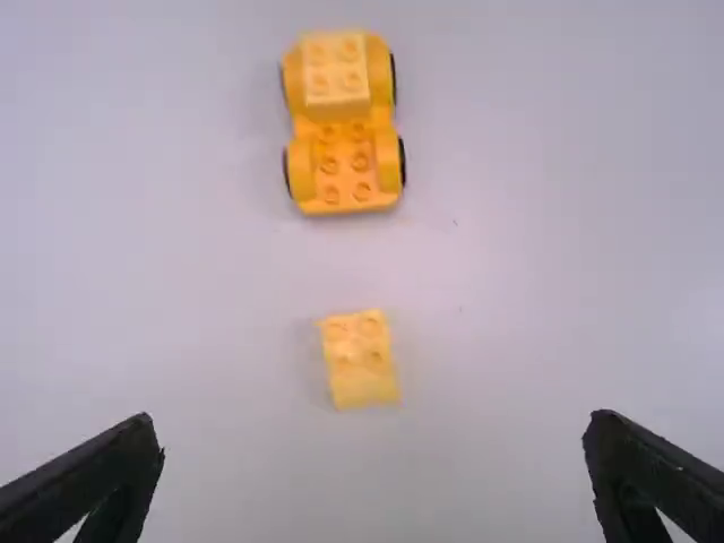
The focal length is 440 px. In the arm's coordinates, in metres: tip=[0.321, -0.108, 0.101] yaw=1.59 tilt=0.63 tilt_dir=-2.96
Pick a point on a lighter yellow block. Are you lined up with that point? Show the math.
Lighter yellow block: at (336, 70)
Where the gripper would land if lowered straight down: (402, 388)
Offset right in the image ≈ -0.028 m
Offset up in the image ≈ 0.153 m
Image right, in the arm's axes = (cos(yaw), sin(yaw)) = (cos(1.59), sin(1.59)) = (-0.019, 1.000)
Image up, in the arm's axes = (-sin(yaw), cos(yaw)) = (-1.000, -0.019)
Move = offset right × image right + offset up × image up = -0.028 × (-0.019, 1.000) + 0.153 × (-1.000, -0.019) = (-0.152, -0.031) m
Goal = tip + move = (0.321, -0.108) + (-0.152, -0.031) = (0.169, -0.139) m
Length of the move = √((-0.152)² + (-0.031)²) = 0.155 m
Lined up (within 0.02 m)? 0.155 ≥ 0.02, so no
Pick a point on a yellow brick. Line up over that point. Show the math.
Yellow brick: at (360, 360)
Where the gripper would land if lowered straight down: (402, 388)
Offset right in the image ≈ -0.020 m
Offset up in the image ≈ 0.013 m
Image right, in the arm's axes = (cos(yaw), sin(yaw)) = (cos(1.59), sin(1.59)) = (-0.019, 1.000)
Image up, in the arm's axes = (-sin(yaw), cos(yaw)) = (-1.000, -0.019)
Move = offset right × image right + offset up × image up = -0.020 × (-0.019, 1.000) + 0.013 × (-1.000, -0.019) = (-0.013, -0.020) m
Goal = tip + move = (0.321, -0.108) + (-0.013, -0.020) = (0.308, -0.128) m
Length of the move = √((-0.013)² + (-0.020)²) = 0.024 m
Lined up already (within 0.02 m)? 0.024 ≥ 0.02, so no
